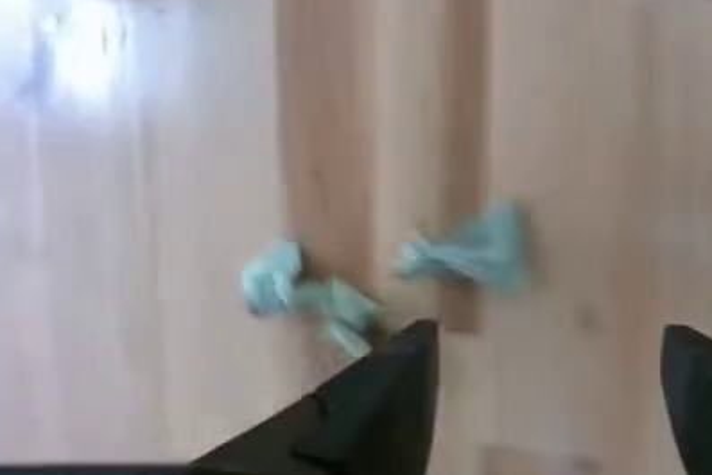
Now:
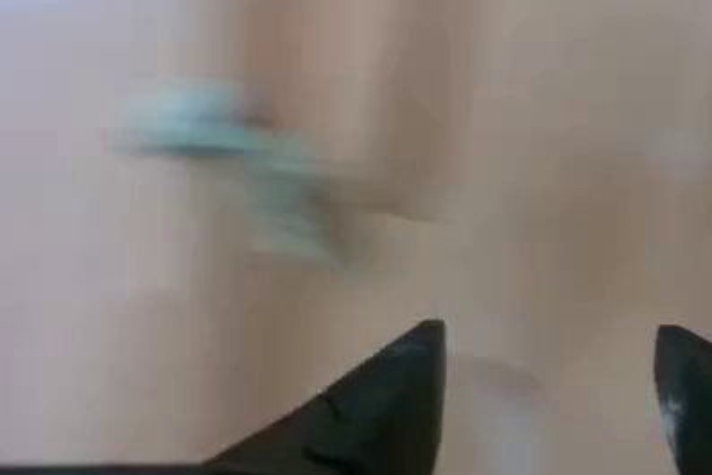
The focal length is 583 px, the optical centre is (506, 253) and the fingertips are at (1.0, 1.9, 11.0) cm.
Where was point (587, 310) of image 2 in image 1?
[640, 396]
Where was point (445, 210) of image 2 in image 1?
[492, 322]
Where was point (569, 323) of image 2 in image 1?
[625, 409]
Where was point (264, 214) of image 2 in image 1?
[335, 350]
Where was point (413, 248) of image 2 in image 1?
[468, 361]
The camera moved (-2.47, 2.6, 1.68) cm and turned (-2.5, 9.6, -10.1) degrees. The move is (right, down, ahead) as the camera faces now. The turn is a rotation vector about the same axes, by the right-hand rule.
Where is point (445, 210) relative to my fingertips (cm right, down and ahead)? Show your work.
In image 1: (492, 322)
Lens distortion: small
Corrected for the turn = (492, 322) rotated by (2.5, -9.6, 10.1) degrees = (384, 285)
Shift in y = 285 - 210 = 75 px
Pixels from centre = 285 - 253 = 32 px
Depth = (focal length * move down - pixels from centre * move ahead) / shift = (583 * 2.6 - 32 * 1.68) / 75 = (1515.8 - 53.76) / 75 = 1462.04 / 75 = 19.5 cm
Right of the camera = (x - centre x) * depth / focal length = (445 - 506) * 19.5 / 583 = -2.0 cm
Down from the camera = (y - centre y) * depth / focal length = (210 - 253) * 19.5 / 583 = -1.4 cm
Offset = (right, down, depth) - fingertips = (-2.0, -1.4, 19.5) - (1.0, 1.9, 11.0) = (-3.0, -3.3, 8.5) cm
Between the fingers? no
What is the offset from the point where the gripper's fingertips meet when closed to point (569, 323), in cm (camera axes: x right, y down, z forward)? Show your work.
In image 1: (625, 409)
Lens distortion: small
Corrected for the turn = (625, 409) rotated by (2.5, -9.6, 10.1) degrees = (499, 389)
Shift in x = 499 - 569 = -70 px
Pixels from centre = 499 - 506 = -7 px
Depth = (focal length * move right - pixels from centre * move ahead) / shift = (583 * (-2.47) - (-7) * 1.68) / (-70) = (-1440.01 - (-11.76)) / (-70) = -1428.25 / (-70) = 20.4 cm
Right of the camera = (x - centre x) * depth / focal length = (569 - 506) * 20.4 / 583 = 2.2 cm
Down from the camera = (y - centre y) * depth / focal length = (323 - 253) * 20.4 / 583 = 2.4 cm
Offset = (right, down, depth) - fingertips = (2.2, 2.4, 20.4) - (1.0, 1.9, 11.0) = (1.2, 0.5, 9.4) cm
Between the fingers? no
